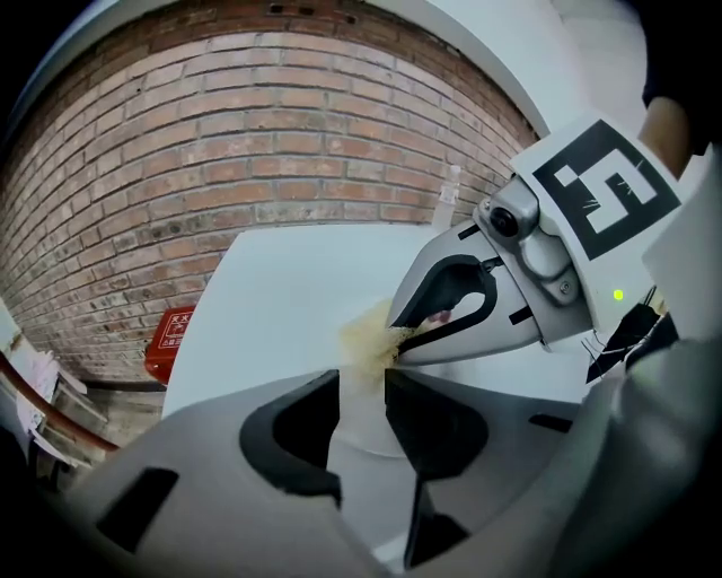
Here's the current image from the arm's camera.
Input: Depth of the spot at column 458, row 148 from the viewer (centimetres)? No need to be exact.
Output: I'd estimate 47 cm.
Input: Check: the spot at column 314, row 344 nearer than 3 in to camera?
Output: nope
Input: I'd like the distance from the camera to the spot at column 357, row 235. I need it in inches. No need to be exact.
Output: Depth: 16 in.
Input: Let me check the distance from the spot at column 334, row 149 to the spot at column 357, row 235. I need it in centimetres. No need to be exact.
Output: It's about 24 cm.
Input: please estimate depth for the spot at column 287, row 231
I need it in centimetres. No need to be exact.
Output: It's 40 cm away.
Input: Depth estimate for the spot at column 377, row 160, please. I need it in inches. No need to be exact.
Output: The depth is 17 in.
